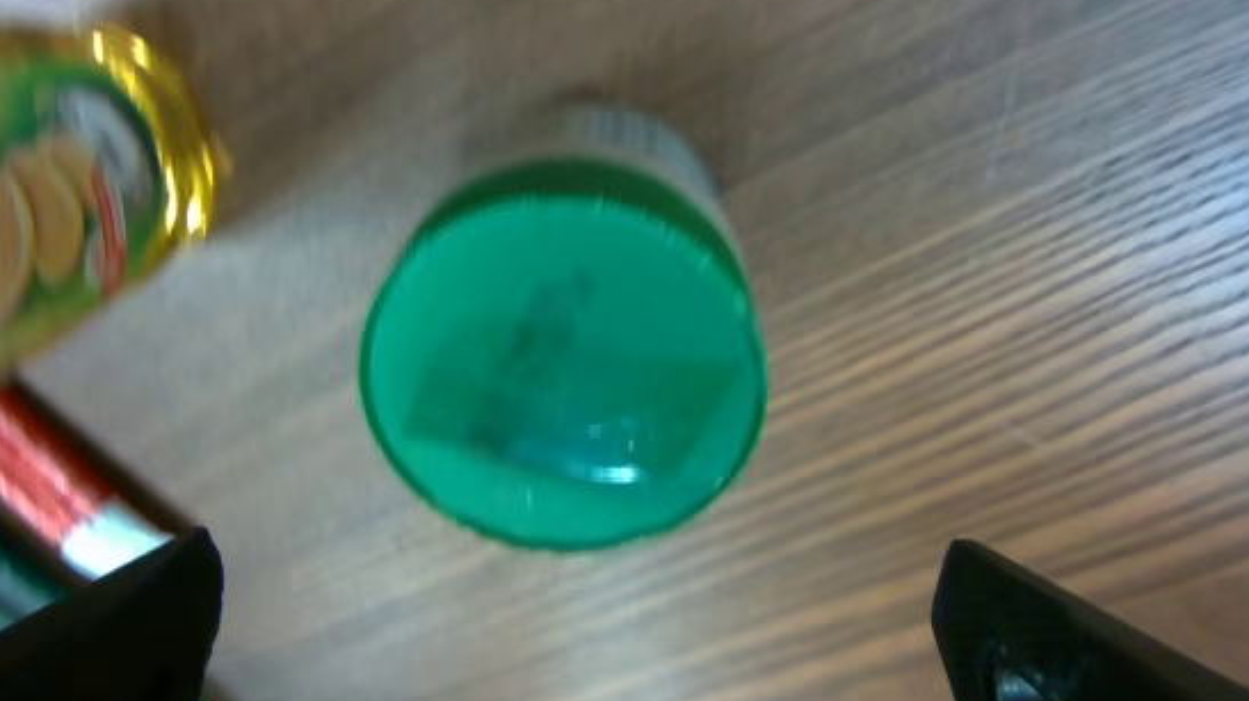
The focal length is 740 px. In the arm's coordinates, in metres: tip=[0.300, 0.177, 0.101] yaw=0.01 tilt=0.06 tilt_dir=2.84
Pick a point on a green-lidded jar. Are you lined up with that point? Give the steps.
Green-lidded jar: at (567, 364)
Where the gripper would land: (586, 450)
Offset right in the picture: about -0.003 m
Offset up in the picture: about 0.015 m
Picture right, in the arm's axes = (cos(yaw), sin(yaw)) = (cos(0.01), sin(0.01)) = (1.000, 0.010)
Picture up, in the arm's axes = (-sin(yaw), cos(yaw)) = (-0.010, 1.000)
Move = offset right * picture right + offset up * picture up = -0.003 * (1.000, 0.010) + 0.015 * (-0.010, 1.000) = (-0.003, 0.015) m
Goal = tip + move = (0.300, 0.177) + (-0.003, 0.015) = (0.297, 0.192) m
Length of the move = sqrt((-0.003)^2 + 0.015^2) = 0.015 m
Lined up (within 0.02 m)? 0.015 < 0.02, so yes
